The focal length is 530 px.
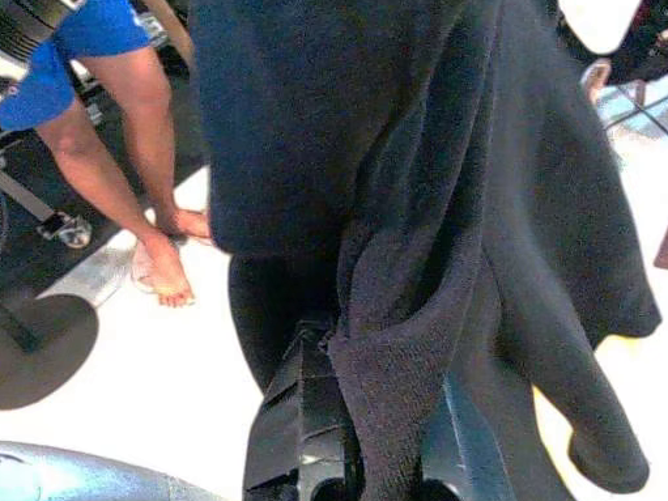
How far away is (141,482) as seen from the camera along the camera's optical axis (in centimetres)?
33.0

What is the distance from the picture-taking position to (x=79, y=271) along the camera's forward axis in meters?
1.200

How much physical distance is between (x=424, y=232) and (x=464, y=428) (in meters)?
0.026

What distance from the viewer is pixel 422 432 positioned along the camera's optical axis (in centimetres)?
6.5

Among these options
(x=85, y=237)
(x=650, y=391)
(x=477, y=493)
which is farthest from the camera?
(x=85, y=237)

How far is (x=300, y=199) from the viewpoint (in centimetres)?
7.6

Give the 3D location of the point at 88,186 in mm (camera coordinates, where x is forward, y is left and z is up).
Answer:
(1005, 479, 125)

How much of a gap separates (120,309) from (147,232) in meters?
0.176

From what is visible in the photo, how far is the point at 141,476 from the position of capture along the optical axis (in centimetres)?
33.6

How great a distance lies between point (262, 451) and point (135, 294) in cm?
113.8

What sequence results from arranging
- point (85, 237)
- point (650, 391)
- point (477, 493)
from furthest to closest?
point (85, 237), point (650, 391), point (477, 493)

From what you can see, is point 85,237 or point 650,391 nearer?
point 650,391

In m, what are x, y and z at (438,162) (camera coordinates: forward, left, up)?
(0.072, -0.014, 0.012)

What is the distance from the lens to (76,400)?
3.180ft

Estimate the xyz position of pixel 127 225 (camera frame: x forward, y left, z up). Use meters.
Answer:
(1.063, 0.424, 0.051)

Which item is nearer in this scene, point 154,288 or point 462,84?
point 462,84

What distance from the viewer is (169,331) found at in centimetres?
104.0

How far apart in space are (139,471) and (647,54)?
90.7 cm

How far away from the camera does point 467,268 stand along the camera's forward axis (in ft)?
0.240

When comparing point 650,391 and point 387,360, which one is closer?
point 387,360

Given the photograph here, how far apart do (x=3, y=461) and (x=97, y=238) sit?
3.582ft

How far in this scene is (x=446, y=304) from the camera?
0.231 ft

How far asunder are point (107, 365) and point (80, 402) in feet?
0.266
